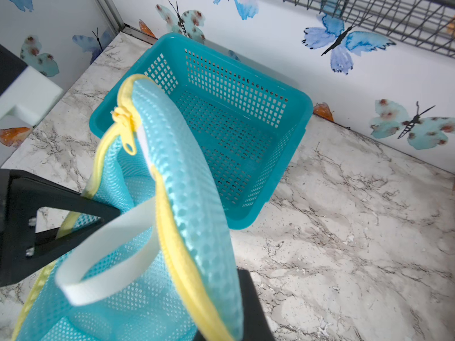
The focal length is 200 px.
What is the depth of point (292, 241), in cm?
37.8
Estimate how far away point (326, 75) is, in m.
0.39
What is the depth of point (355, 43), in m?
0.33
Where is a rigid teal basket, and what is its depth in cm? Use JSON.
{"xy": [247, 115], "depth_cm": 45.6}
